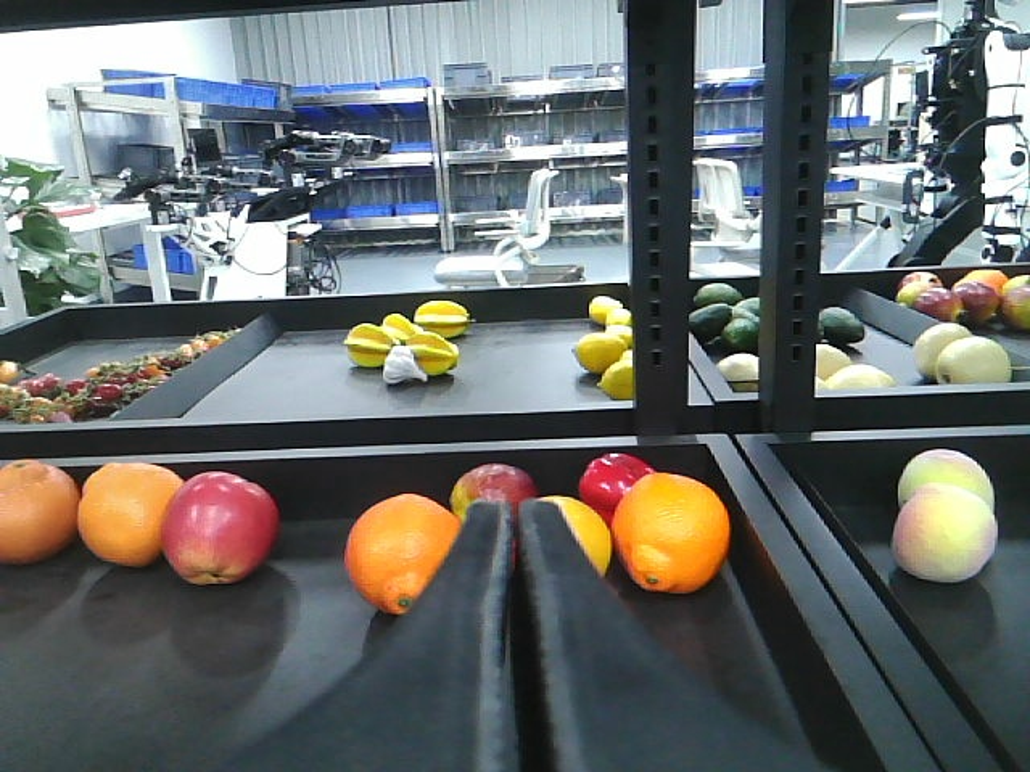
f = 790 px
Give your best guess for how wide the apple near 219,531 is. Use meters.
About 0.092 meters across.
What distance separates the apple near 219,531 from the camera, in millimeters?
Depth: 670 millimeters.
